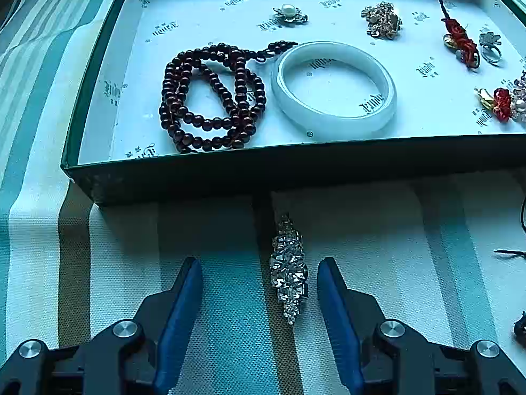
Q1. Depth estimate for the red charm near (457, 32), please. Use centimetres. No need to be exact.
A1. ~19 centimetres.

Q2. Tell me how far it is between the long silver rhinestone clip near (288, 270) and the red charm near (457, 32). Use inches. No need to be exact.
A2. ~8 inches.

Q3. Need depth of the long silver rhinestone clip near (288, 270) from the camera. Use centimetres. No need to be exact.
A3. ~12 centimetres.

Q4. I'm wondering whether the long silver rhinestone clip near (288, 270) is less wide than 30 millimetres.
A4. Yes.

